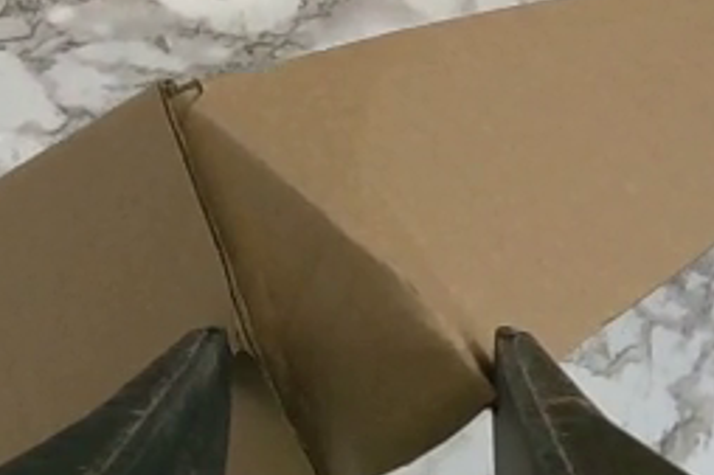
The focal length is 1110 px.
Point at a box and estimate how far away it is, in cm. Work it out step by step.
Position in the image: (423, 212)
Edge pixels: (303, 60), (397, 465)
Apparent span = sqrt((397 - 303)^2 + (465 - 60)^2) = 416 px
Physical span ≈ 6.2 cm
Distance from the camera = focal length * physical span / apparent span = 1110 * 6.2 / 416 = 16.5 cm
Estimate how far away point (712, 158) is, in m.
0.22
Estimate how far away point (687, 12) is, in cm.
26.9
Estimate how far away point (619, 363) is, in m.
0.56
